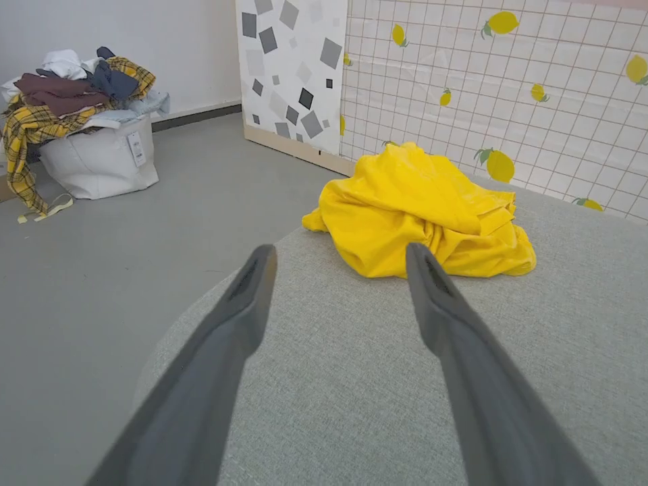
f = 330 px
From the camera's point of view, is the spot at (104,236) or the spot at (48,40) farther away?
1. the spot at (104,236) 2. the spot at (48,40)
Answer: 2. the spot at (48,40)
From the camera's point of view, is the spot at (47,238) or the spot at (511,298) farther away?
1. the spot at (511,298) 2. the spot at (47,238)
Answer: 2. the spot at (47,238)
From the camera's point of view, is the spot at (487,133) or the spot at (380,165) farther away?
1. the spot at (487,133) 2. the spot at (380,165)
Answer: 1. the spot at (487,133)
Compute the depth of the spot at (48,271) in camera coordinates.
1. 135.2 inches 2. 33.5 inches 3. 67.3 inches 4. 271.4 inches
Answer: 2. 33.5 inches
Compute the norm of the vector from the spot at (380,165) to the spot at (48,271).
1. 37.3 inches 2. 18.8 inches
Answer: 1. 37.3 inches
I'm wondering how far the spot at (104,236) is from the spot at (511,298).
1. 92.4 inches 2. 42.1 inches
Answer: 2. 42.1 inches
